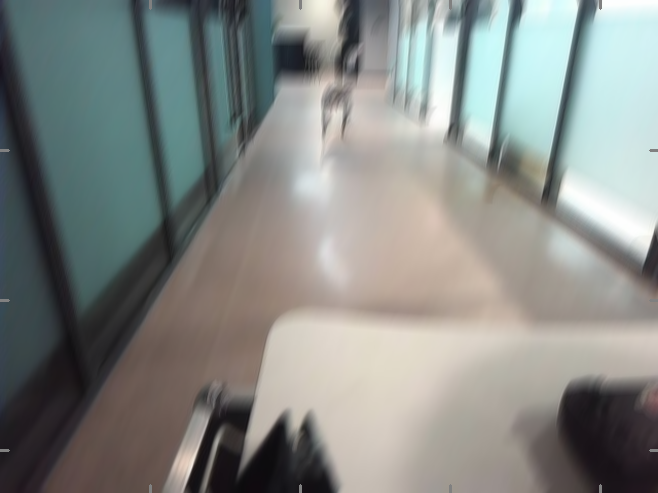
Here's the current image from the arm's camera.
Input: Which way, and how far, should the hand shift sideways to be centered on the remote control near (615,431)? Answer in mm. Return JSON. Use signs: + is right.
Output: {"right_mm": 241}
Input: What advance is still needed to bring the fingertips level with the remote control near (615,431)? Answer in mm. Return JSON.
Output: {"result_mm": 208}
